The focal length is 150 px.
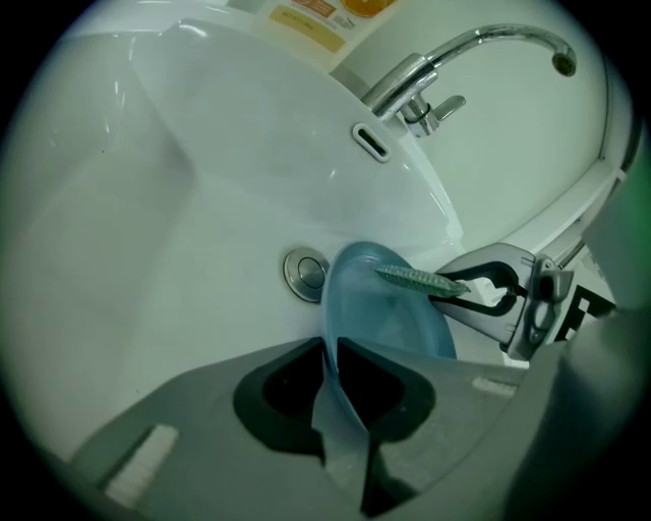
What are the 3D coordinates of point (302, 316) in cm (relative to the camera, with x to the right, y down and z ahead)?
(-2.2, 5.3, 13.7)

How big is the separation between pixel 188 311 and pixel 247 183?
4.77 inches

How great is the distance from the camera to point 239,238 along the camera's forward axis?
12.0 centimetres

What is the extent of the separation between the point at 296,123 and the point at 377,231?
16.7 cm

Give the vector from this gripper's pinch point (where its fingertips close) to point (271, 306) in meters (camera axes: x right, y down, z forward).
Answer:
(-0.055, -0.014, 0.012)

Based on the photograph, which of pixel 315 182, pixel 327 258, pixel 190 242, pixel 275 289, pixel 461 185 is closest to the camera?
pixel 190 242

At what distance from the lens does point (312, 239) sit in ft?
0.570

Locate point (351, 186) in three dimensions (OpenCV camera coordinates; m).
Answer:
(0.028, -0.083, 0.161)

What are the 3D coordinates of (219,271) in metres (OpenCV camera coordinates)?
(-0.080, 0.008, 0.101)

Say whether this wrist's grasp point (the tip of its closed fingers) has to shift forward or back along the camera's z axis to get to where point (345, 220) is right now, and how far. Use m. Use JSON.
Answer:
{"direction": "forward", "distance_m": 0.079}

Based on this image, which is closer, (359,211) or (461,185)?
(359,211)

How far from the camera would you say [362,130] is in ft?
0.396

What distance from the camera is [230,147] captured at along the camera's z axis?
105 millimetres

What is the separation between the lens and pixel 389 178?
0.535 ft

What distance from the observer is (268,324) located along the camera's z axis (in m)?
0.115

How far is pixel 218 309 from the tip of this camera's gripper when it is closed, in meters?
0.088

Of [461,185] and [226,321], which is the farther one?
[461,185]

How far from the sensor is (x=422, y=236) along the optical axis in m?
0.249

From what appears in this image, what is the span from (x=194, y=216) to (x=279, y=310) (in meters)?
0.105

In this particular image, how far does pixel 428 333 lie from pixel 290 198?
22.7 cm

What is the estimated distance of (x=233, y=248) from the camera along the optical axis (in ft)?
0.374

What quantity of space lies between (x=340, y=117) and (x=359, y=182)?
70 millimetres

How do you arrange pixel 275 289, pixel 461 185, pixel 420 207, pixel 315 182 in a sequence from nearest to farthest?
pixel 275 289 → pixel 315 182 → pixel 420 207 → pixel 461 185

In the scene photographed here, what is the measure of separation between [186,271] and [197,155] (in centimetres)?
10.6

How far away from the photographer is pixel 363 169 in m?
0.149

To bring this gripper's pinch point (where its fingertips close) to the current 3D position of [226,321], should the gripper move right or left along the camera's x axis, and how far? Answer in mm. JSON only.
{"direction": "left", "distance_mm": 80}

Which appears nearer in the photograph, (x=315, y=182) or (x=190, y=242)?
(x=190, y=242)
